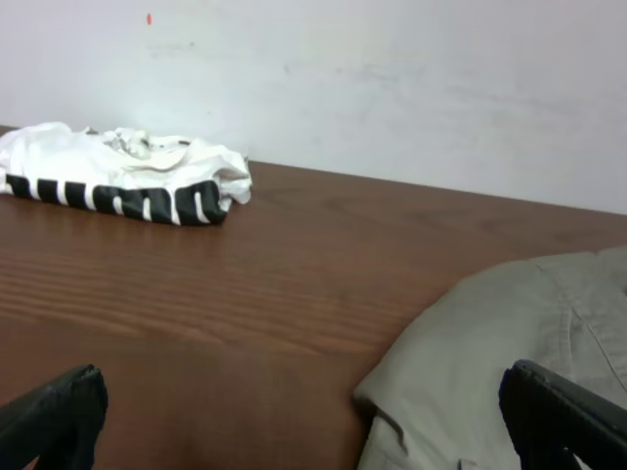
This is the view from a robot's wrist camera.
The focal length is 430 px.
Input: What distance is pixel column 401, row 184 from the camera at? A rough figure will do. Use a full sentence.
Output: The range from the camera to pixel column 401, row 184 is 62 cm.
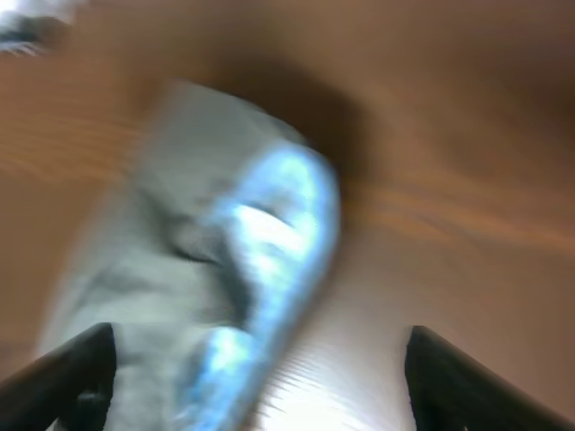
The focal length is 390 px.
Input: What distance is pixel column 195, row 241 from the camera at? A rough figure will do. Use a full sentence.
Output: The range from the camera to pixel column 195, row 241 is 29 cm.
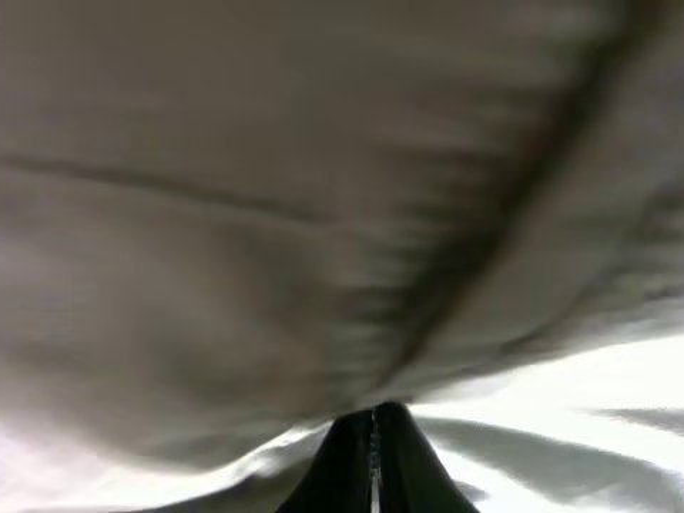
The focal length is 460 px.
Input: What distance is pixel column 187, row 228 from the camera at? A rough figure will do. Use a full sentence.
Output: The range from the camera to pixel column 187, row 228 is 10 cm.
